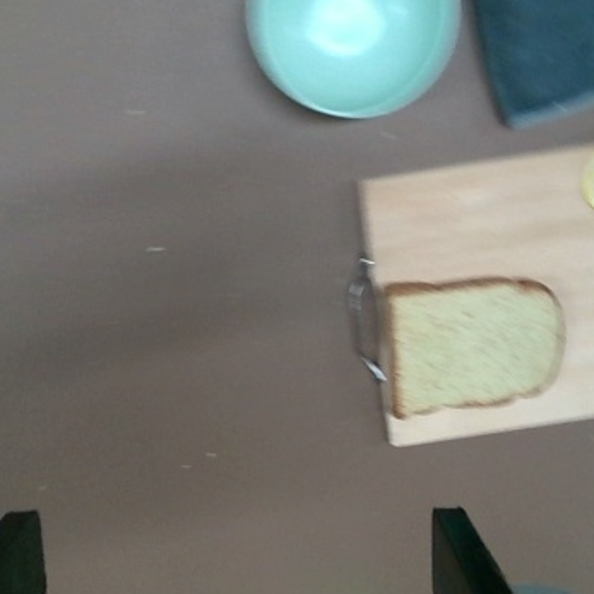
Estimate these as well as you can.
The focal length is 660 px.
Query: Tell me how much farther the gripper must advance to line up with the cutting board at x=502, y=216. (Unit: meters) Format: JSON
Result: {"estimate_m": 0.374}
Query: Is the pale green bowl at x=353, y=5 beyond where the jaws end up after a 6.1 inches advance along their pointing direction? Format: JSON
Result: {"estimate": true}
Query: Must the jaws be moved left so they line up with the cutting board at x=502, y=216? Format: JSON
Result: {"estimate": false}
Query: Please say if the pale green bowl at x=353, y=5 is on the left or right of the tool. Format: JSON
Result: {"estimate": "right"}
